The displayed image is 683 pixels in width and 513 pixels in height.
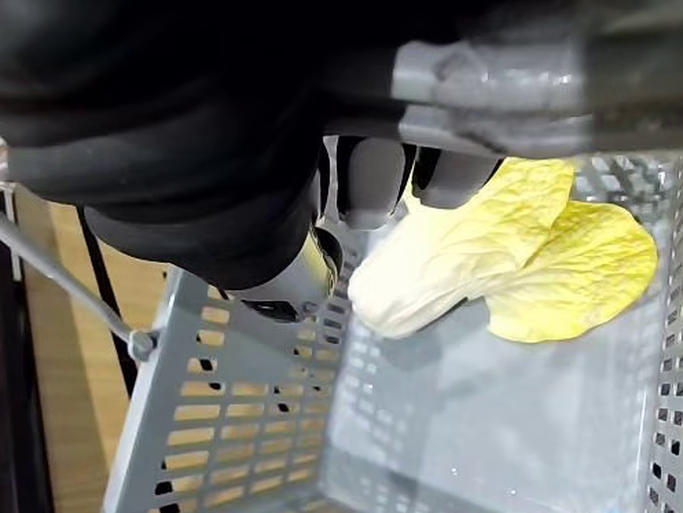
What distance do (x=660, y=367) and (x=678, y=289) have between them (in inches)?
1.86

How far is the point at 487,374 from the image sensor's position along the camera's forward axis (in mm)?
302

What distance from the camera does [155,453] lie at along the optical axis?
0.731 ft

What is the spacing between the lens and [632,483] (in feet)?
0.840

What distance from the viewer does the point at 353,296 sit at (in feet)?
1.058

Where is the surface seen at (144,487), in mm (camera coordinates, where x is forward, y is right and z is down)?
(216, -110, 129)

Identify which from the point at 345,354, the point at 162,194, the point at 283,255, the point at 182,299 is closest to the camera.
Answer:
the point at 162,194

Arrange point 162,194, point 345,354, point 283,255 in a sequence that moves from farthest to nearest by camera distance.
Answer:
point 345,354 → point 283,255 → point 162,194

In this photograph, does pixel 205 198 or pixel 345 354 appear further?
pixel 345 354

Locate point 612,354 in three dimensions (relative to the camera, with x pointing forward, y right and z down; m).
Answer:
(0.274, 0.166, 0.061)

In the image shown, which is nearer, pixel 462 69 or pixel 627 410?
pixel 462 69

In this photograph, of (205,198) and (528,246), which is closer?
(205,198)

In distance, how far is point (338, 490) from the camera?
0.327 m

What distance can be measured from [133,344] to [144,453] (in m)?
0.062

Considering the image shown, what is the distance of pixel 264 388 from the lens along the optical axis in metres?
0.289

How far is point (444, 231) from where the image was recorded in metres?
0.290

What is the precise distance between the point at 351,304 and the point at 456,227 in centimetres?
10.9

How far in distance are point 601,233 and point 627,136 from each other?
9.61 inches

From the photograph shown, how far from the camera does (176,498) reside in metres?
0.236

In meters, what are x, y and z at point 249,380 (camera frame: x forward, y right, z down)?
(0.277, -0.064, 0.085)

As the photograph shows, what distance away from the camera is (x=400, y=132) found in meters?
0.075

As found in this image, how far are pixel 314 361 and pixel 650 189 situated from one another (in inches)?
10.02

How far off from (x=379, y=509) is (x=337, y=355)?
118 millimetres
